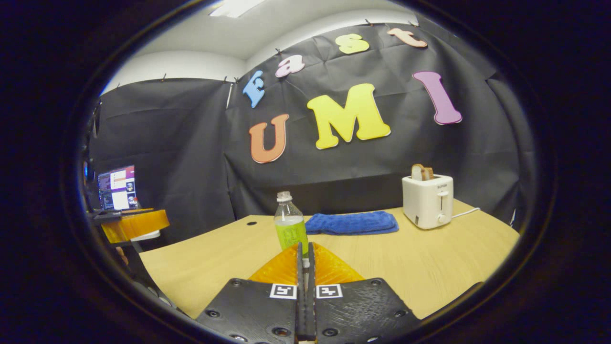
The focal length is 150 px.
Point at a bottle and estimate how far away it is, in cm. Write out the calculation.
Pixel: (289, 224)
Edges: (275, 228), (304, 222)
Size in the image = sqrt((304 - 275)**2 + (228 - 222)**2) = 30 px
Physical size ~ 5.8 cm
Distance = focal length * physical size / size in the image = 150 * 5.8 / 30 = 29.0 cm
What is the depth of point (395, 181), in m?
0.56
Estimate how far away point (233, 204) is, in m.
1.07
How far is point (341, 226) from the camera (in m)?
0.51
